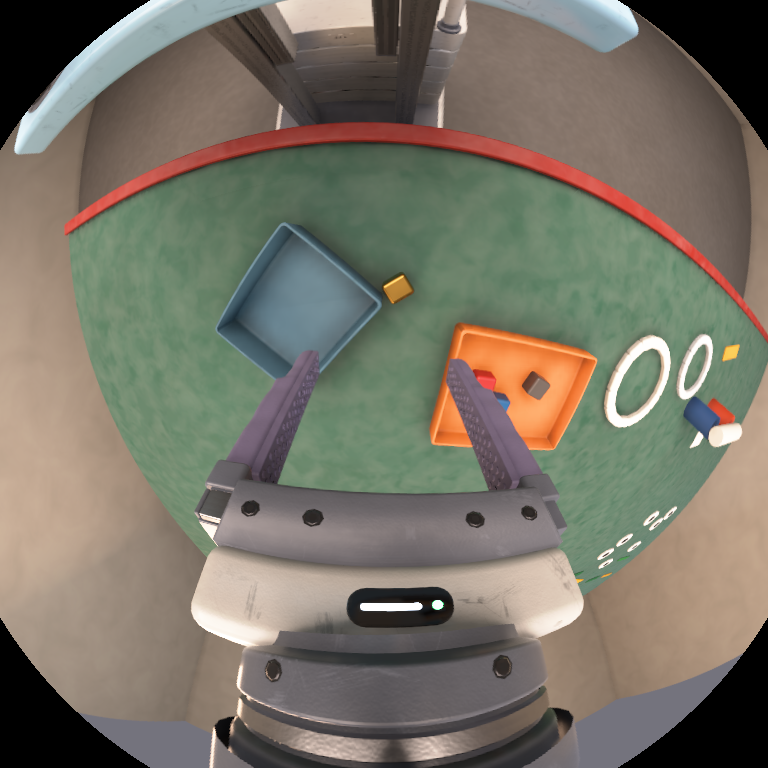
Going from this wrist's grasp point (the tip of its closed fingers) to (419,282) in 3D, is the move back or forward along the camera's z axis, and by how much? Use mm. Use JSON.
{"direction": "forward", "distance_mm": 183}

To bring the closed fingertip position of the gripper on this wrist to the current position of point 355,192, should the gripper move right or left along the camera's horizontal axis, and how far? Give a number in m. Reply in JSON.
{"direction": "left", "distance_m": 0.037}

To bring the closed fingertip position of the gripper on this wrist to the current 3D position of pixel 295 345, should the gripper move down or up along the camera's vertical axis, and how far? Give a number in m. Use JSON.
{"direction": "up", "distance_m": 0.048}

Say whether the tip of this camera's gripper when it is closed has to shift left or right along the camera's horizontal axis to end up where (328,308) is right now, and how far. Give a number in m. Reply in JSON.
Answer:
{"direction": "left", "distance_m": 0.078}

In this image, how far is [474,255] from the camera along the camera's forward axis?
32.9 centimetres

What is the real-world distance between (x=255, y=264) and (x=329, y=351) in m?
0.17

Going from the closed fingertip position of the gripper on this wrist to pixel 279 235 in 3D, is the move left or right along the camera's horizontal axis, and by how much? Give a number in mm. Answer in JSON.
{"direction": "left", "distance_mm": 127}

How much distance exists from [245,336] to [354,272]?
189 mm

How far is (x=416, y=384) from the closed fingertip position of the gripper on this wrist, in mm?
266

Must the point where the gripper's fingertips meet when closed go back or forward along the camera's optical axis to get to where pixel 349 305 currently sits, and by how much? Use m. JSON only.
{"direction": "forward", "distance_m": 0.197}

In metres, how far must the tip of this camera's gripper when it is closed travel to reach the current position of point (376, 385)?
0.26

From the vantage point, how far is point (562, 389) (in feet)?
1.39

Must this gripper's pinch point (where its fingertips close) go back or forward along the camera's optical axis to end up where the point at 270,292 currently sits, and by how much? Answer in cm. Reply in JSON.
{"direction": "forward", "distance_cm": 18.6}

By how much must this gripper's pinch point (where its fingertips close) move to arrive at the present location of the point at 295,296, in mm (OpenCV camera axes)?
(-126, -113, 190)

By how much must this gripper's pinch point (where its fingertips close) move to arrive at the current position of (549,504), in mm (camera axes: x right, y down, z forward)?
(53, 49, -99)

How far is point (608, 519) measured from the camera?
70.9 centimetres

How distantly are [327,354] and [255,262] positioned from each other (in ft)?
0.56

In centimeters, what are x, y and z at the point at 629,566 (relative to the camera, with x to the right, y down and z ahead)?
(330.4, 245.6, 194.7)

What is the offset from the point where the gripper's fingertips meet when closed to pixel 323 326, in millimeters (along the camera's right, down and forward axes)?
(-88, -72, 212)

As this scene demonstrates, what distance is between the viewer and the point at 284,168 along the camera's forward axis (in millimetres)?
269
